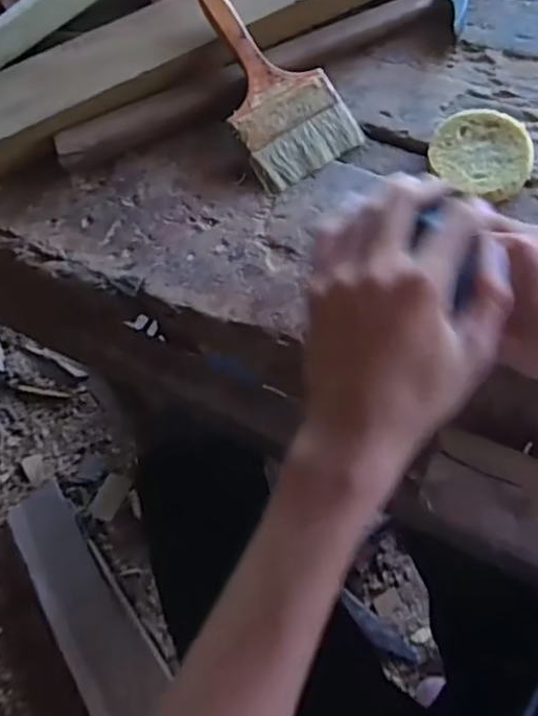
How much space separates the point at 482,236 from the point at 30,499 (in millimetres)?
1033

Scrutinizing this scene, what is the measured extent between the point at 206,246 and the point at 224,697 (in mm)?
273

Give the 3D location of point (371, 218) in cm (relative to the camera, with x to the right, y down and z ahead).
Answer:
(5.5, -7.5, 35.1)

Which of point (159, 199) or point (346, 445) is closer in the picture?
point (346, 445)

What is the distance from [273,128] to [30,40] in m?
0.228

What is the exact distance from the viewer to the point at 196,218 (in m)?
0.517

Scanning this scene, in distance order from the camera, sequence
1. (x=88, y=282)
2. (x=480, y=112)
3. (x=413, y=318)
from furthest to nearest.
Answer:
(x=88, y=282) > (x=480, y=112) > (x=413, y=318)

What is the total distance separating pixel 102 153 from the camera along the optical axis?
20.72 inches

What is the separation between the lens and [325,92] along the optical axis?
50.6 cm

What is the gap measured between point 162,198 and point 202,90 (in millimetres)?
93

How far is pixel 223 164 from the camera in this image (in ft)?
1.731

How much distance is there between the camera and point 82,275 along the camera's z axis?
0.520m

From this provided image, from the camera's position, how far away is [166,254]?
510 mm

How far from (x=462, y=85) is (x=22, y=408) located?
3.323 feet

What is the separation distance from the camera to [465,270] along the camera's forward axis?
346 mm

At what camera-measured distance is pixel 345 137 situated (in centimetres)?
51.1

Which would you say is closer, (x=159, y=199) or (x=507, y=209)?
(x=507, y=209)

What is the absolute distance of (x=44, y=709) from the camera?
1167 millimetres

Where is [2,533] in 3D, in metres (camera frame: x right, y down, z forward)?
(-0.398, 0.246, 1.237)

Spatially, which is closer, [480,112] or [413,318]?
[413,318]

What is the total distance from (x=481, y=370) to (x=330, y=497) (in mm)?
97

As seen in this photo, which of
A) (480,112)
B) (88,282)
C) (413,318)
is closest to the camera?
(413,318)

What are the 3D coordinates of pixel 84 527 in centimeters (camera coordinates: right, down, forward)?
(-27.1, 23.8, 120.7)
